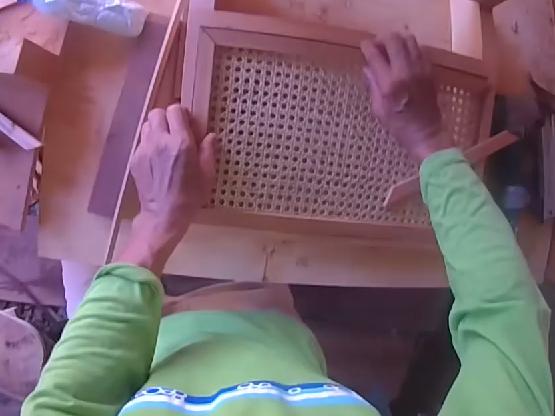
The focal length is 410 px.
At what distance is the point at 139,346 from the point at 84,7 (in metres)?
0.453

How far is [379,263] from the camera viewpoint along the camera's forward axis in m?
0.659

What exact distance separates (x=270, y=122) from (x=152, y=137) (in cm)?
16.5

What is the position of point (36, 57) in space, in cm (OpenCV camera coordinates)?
(-35.0, -22.5, 50.1)

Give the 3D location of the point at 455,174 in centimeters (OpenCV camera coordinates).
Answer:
(21.0, -3.6, 44.8)

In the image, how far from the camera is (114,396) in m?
0.352

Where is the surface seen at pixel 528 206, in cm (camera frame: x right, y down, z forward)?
(47.8, 0.4, 66.8)

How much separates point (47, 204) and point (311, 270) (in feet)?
1.413

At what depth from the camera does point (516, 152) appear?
0.645m

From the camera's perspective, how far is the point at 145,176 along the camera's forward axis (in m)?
0.459

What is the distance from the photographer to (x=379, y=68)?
482 millimetres

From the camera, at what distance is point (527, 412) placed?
0.252m

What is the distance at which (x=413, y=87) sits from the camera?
0.474 metres

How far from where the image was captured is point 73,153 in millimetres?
557

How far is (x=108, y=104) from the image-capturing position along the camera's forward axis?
21.97 inches
